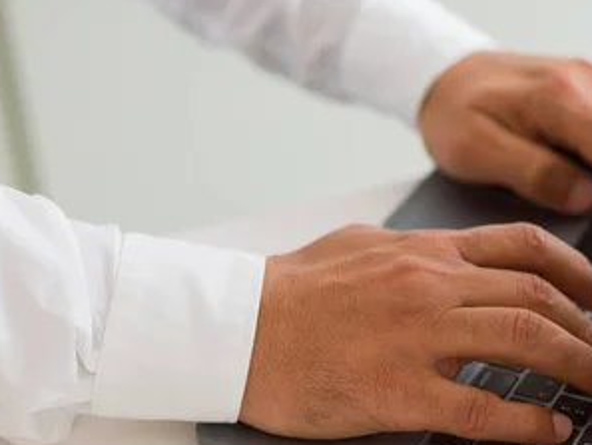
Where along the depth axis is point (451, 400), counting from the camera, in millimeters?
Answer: around 1000 mm
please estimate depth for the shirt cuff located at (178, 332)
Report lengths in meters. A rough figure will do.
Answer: around 1.04 m
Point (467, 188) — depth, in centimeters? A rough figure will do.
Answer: around 124 cm
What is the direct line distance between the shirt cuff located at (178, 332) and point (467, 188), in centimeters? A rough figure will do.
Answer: around 25 cm
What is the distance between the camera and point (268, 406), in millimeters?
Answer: around 1023 mm
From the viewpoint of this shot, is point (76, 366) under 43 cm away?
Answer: no
